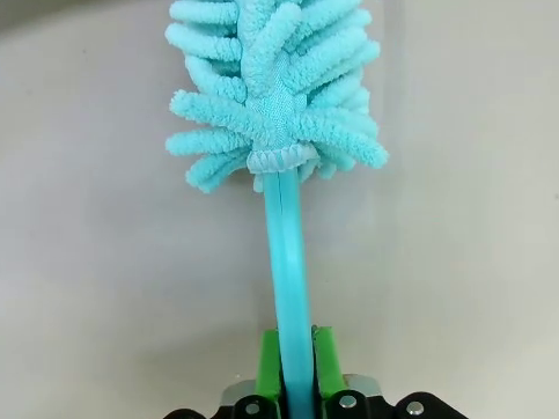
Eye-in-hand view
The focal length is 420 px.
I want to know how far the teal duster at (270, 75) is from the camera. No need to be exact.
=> Approximately 10 cm.
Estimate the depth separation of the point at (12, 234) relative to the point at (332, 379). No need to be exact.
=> It's 8 cm deeper.
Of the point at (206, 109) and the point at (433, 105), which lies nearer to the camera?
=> The closer one is the point at (206, 109).
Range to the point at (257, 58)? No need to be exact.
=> 10 cm from the camera.
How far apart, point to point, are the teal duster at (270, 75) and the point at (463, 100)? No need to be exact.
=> Somewhere around 14 cm.
